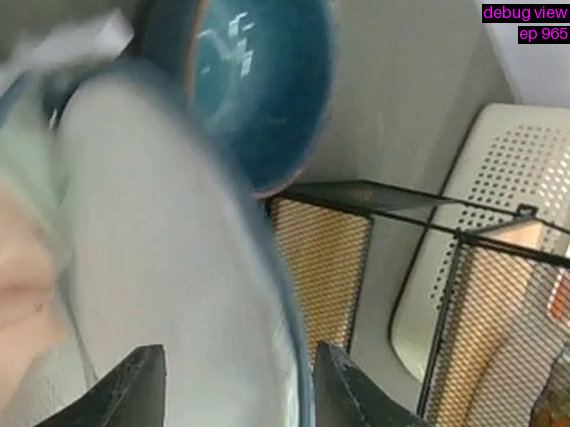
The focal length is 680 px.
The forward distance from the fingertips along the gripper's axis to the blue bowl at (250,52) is 30cm.
